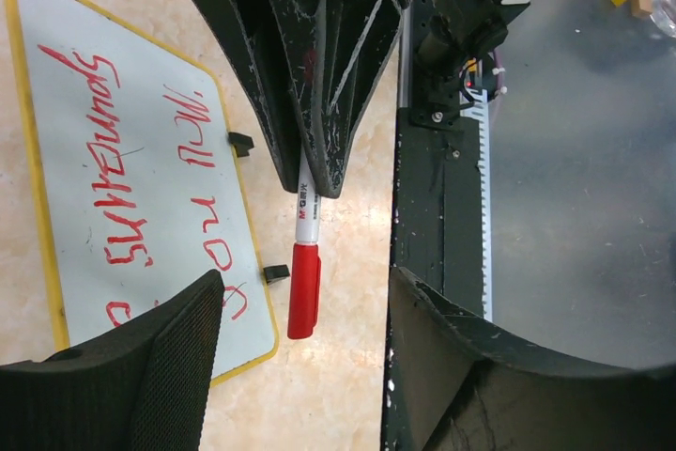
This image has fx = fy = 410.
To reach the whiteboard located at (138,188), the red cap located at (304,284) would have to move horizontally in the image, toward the left.
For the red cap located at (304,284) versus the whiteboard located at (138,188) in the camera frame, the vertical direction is down.
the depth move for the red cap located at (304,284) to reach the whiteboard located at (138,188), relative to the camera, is farther
